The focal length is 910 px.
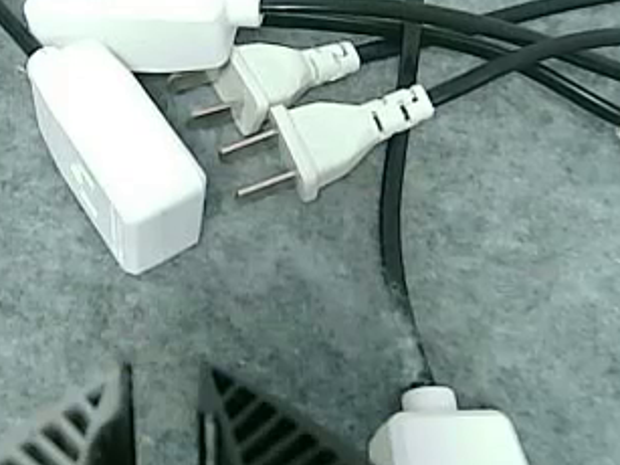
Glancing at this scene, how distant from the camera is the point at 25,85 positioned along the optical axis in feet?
0.746

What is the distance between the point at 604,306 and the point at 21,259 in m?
0.141

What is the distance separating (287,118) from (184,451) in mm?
83

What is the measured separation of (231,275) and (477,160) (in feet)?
0.243

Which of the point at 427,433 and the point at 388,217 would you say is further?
the point at 388,217

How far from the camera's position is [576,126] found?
0.834 ft

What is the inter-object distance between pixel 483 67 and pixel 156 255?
9.9cm

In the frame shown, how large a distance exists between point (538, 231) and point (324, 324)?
6.2 cm

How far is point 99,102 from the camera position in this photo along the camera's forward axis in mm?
196

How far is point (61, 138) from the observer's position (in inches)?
7.88

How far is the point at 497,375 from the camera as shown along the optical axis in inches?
8.56

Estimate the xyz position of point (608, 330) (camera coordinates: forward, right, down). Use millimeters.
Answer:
(228, 72, 24)

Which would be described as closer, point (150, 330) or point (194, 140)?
point (150, 330)

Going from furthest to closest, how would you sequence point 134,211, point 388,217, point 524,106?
point 524,106
point 388,217
point 134,211

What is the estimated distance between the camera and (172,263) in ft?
0.703

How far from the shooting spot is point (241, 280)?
0.707ft

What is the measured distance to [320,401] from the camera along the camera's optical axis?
0.677 ft

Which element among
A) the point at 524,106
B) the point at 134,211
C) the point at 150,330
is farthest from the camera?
the point at 524,106

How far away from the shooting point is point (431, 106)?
23.0 centimetres

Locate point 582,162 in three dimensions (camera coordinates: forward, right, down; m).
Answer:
(0.249, 0.071, -0.018)

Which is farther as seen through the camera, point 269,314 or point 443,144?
point 443,144

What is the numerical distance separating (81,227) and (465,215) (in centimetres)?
9.6

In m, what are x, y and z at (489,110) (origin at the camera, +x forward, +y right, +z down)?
(0.251, 0.048, -0.033)
